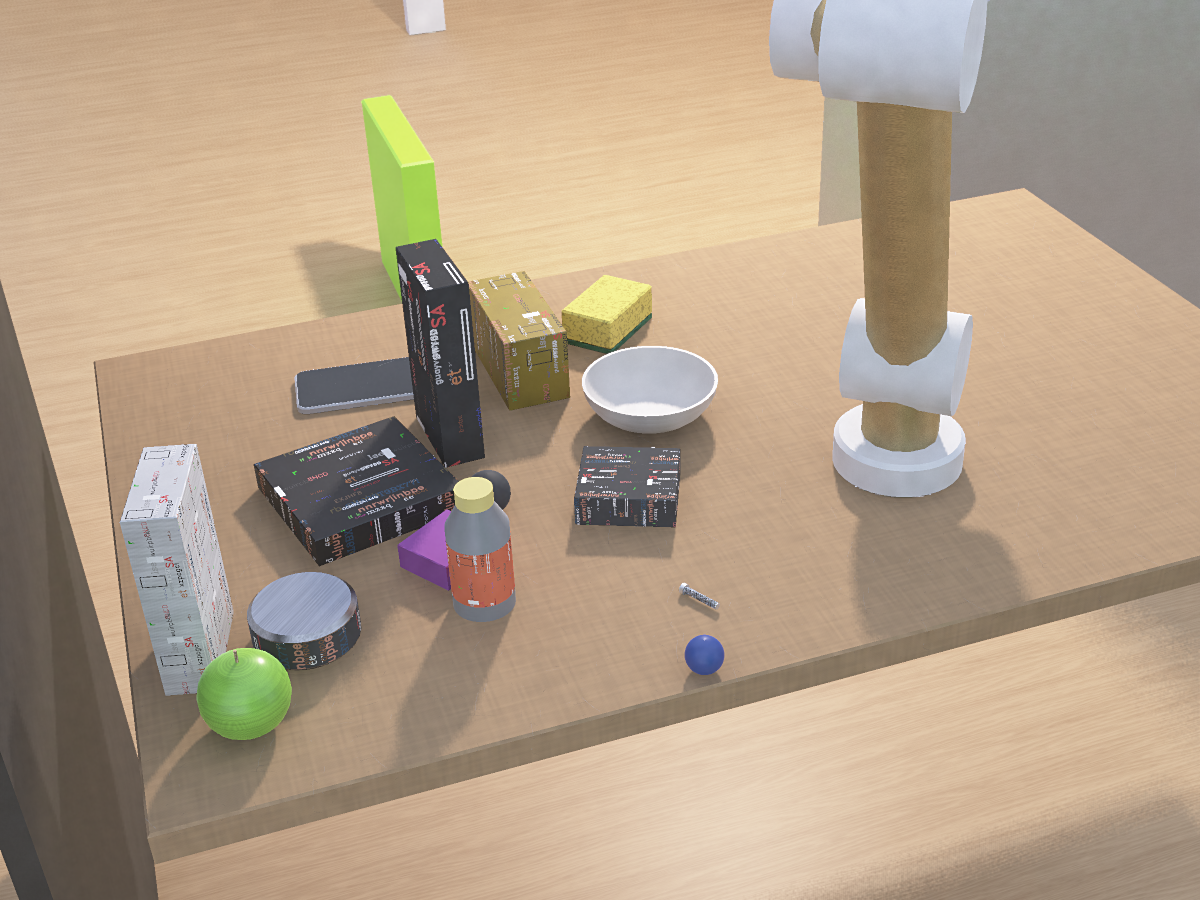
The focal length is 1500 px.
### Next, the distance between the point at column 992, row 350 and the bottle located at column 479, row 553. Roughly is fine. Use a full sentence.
From the point at column 992, row 350 to the bottle located at column 479, row 553 it is 0.6 m.

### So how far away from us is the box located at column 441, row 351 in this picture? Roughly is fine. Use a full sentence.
The camera is separated from the box located at column 441, row 351 by 1.3 m.

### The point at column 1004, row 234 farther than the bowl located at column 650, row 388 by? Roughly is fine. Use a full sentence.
The distance from the camera to the point at column 1004, row 234 exceeds that to the bowl located at column 650, row 388 by 0.3 m.

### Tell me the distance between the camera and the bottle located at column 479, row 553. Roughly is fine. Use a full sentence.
In this image, the depth of the bottle located at column 479, row 553 is roughly 1.1 m.

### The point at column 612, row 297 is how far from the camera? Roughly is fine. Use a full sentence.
Measured from the camera, the point at column 612, row 297 is 1.6 m away.

